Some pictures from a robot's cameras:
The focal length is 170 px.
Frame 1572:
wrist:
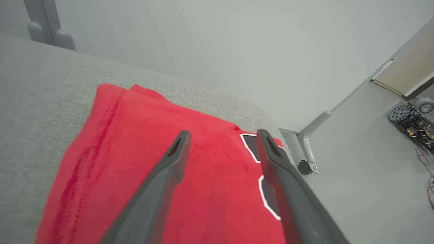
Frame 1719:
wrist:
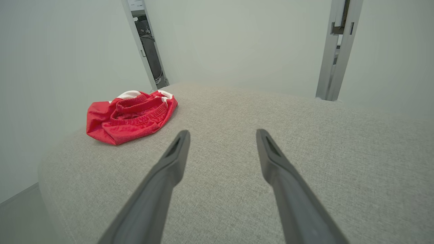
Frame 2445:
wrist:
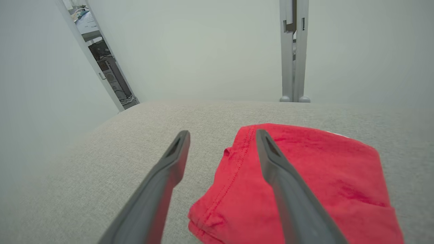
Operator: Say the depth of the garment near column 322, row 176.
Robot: 5.9 in.
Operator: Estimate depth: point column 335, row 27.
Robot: 18.4 in.
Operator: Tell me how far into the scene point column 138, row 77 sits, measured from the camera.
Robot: 40.7 in.
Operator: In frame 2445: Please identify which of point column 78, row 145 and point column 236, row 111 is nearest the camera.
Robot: Point column 236, row 111.
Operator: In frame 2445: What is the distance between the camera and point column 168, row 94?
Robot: 38.8 in.
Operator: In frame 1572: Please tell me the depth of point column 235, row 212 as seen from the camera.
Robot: 4.9 in.
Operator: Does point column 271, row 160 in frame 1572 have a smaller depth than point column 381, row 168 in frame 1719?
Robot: Yes.
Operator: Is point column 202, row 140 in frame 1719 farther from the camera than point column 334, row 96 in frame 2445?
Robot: No.
